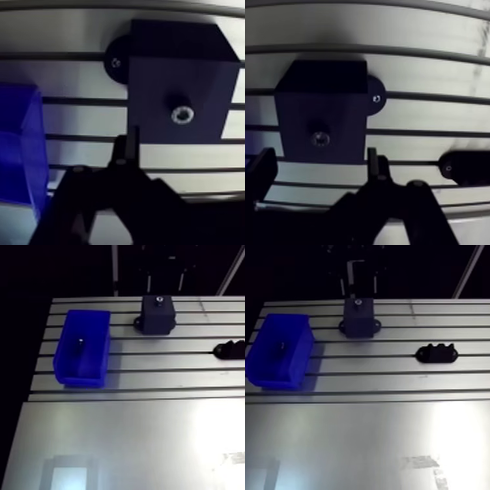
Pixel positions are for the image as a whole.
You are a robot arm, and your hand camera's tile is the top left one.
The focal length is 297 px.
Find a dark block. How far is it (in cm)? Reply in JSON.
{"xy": [180, 82], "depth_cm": 19.6}
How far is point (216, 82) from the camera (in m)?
0.196
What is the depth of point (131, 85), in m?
0.196
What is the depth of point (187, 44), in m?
0.204
